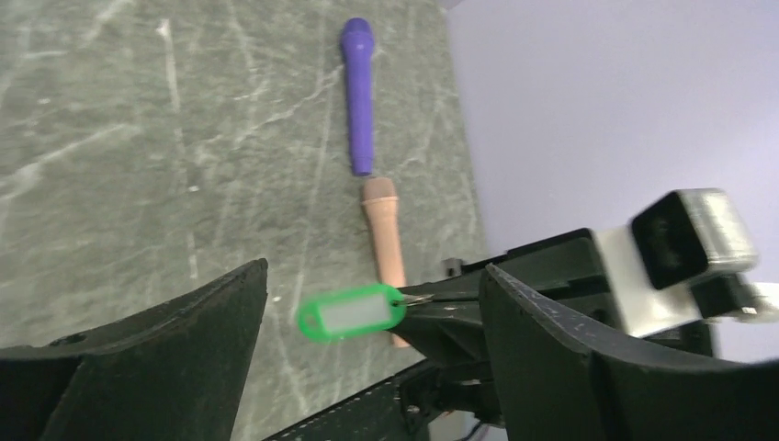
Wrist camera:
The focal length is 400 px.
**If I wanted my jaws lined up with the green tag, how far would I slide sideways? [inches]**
left 0.3 in

